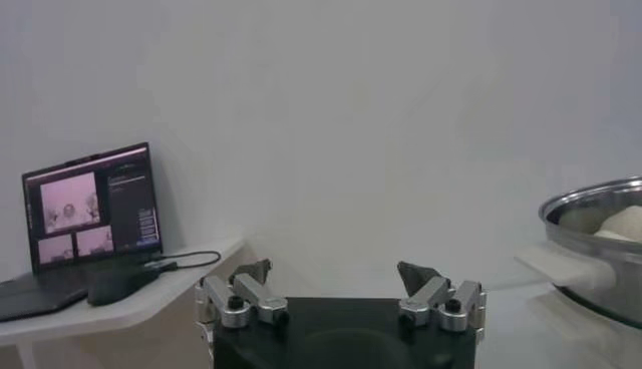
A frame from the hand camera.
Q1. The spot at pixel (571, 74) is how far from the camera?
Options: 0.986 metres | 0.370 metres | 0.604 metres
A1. 0.604 metres

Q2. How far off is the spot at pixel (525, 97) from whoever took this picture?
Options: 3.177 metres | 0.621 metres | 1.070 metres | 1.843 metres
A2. 0.621 metres

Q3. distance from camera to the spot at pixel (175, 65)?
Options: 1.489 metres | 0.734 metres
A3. 0.734 metres

